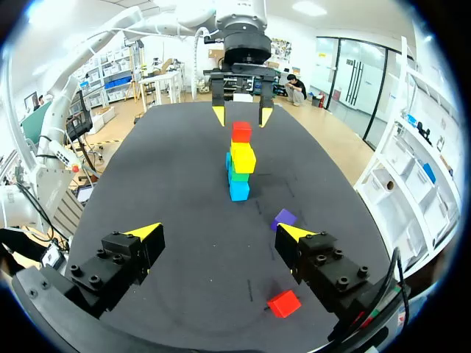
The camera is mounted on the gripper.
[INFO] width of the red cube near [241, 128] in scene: 0.033m
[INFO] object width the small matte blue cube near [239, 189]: 0.035m
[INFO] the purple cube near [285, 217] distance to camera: 0.232m
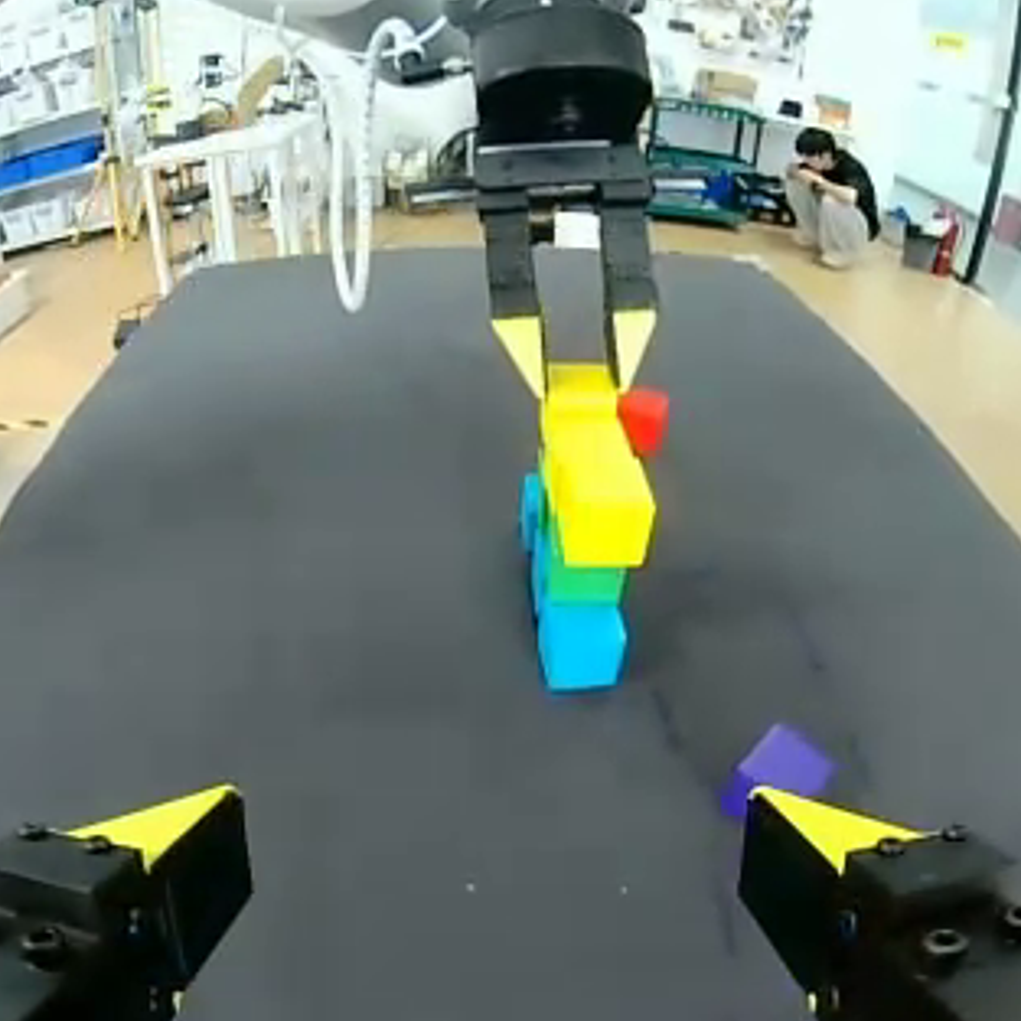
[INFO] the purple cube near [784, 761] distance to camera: 0.232m
